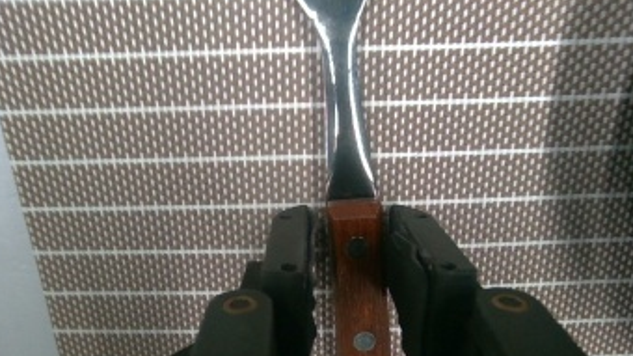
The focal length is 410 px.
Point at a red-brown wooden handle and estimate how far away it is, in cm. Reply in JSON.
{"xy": [354, 215], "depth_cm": 8.5}
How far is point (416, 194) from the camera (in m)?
0.107
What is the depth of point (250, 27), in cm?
9.4
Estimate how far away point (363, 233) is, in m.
0.085
